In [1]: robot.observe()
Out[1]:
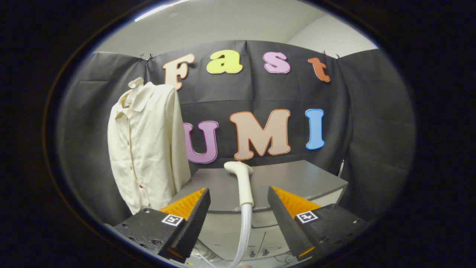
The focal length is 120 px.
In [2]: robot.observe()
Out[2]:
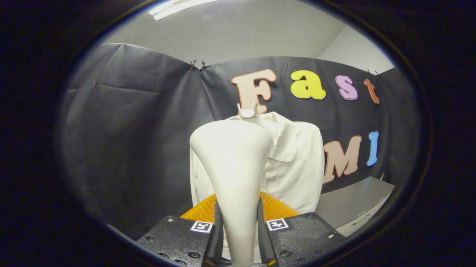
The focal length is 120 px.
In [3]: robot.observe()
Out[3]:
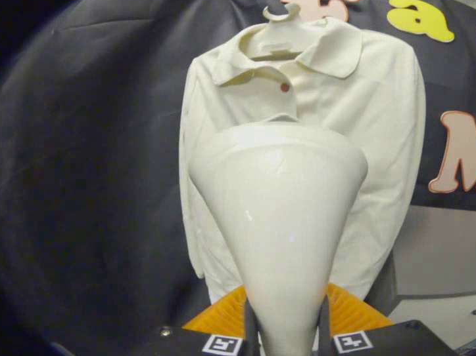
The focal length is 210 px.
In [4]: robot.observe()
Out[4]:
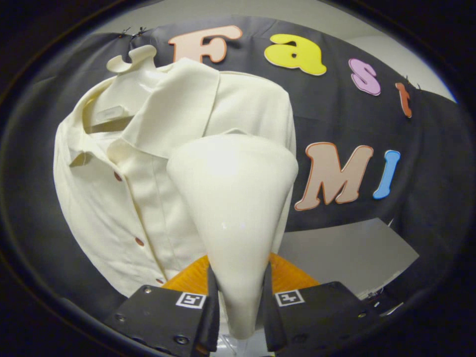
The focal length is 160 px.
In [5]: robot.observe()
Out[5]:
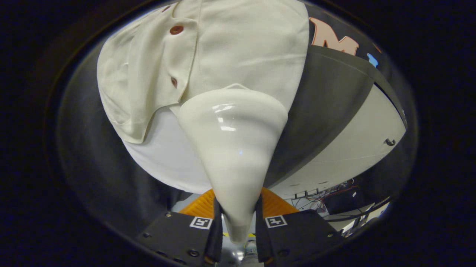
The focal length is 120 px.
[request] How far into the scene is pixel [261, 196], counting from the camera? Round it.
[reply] ~11 cm
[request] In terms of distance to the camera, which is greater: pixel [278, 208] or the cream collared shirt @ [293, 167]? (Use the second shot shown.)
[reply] The cream collared shirt @ [293, 167]
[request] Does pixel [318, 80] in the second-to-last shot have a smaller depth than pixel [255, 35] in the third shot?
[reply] No
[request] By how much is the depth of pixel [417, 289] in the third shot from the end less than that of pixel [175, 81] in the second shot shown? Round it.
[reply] 34 cm
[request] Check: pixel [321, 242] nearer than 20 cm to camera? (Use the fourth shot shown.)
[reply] No
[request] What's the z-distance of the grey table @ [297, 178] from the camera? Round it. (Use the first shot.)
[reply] ~36 cm
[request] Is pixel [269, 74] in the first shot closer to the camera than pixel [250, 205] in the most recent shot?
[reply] No
